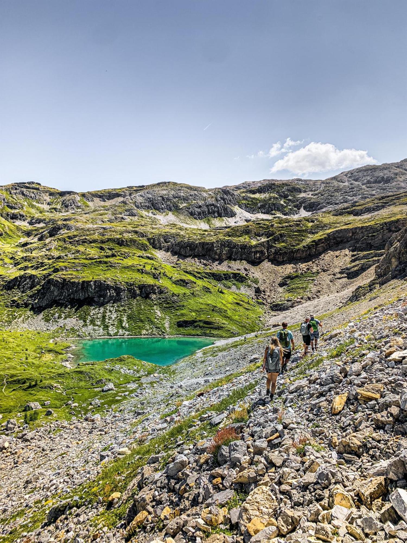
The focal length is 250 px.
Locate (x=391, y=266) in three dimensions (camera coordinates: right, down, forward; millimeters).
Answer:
(51419, -1372, 69188)

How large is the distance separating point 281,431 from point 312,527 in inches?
172

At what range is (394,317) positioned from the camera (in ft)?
56.5

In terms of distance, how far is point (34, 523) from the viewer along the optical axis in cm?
1422

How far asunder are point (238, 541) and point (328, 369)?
30.7 feet

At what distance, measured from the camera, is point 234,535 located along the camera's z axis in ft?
22.2

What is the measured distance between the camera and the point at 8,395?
3669cm

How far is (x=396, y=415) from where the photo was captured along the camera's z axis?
7.61m

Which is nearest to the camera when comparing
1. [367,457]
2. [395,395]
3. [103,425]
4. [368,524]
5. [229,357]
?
[368,524]

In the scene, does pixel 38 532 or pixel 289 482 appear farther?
pixel 38 532

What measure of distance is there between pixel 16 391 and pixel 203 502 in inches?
1657

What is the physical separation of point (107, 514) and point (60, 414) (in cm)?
2719

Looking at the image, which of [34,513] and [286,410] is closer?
[286,410]

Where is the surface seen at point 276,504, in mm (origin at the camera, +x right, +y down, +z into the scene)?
(1993, 6358, 6902)

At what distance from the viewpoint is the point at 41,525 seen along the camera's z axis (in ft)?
44.4

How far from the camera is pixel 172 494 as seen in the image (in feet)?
32.9

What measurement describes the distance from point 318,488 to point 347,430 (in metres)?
2.59

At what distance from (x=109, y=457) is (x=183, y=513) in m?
12.4

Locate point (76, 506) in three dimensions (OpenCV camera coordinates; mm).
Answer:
(-6651, 12354, 13305)

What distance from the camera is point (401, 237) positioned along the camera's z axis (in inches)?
2926

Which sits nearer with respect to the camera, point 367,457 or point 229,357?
point 367,457

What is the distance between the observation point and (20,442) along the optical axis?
26.8 meters

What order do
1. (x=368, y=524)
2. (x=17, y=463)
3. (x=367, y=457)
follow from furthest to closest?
(x=17, y=463) → (x=367, y=457) → (x=368, y=524)
